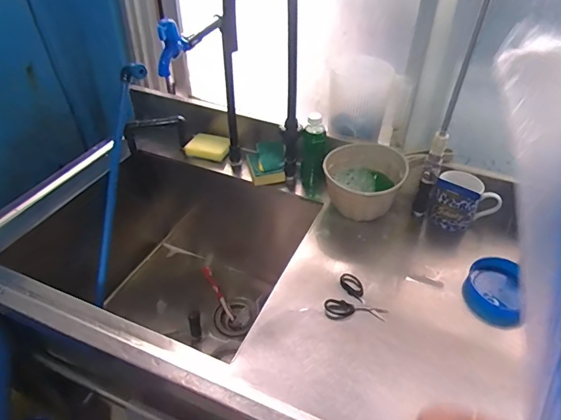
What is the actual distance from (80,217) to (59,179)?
12.2cm

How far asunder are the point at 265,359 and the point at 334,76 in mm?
622

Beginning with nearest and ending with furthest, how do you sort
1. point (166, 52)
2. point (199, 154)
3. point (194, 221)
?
point (166, 52), point (199, 154), point (194, 221)

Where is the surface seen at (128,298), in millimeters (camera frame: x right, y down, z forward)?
(-422, 245, 1191)

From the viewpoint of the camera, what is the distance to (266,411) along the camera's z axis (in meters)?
0.597

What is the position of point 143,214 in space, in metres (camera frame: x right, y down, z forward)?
(-0.368, 0.013, 1.145)

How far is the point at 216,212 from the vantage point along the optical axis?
50.44 inches

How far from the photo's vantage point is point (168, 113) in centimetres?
105.0

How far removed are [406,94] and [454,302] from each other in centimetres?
45.0

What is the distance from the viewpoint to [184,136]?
3.507ft

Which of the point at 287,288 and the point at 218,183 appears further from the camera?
the point at 218,183

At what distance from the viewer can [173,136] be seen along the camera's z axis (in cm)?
104.9

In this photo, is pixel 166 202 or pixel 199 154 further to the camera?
pixel 166 202

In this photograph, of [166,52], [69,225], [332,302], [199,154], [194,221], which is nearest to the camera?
[166,52]

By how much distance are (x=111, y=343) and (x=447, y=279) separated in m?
0.686

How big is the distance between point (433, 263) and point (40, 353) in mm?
910

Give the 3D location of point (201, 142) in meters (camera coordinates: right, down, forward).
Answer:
(-0.195, -0.168, 1.036)

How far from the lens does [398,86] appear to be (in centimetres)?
89.3

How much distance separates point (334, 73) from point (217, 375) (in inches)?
26.33

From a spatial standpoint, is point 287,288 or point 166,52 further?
point 287,288

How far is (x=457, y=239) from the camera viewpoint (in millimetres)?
911

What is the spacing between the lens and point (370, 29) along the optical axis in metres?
0.891

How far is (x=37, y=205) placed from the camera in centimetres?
91.9
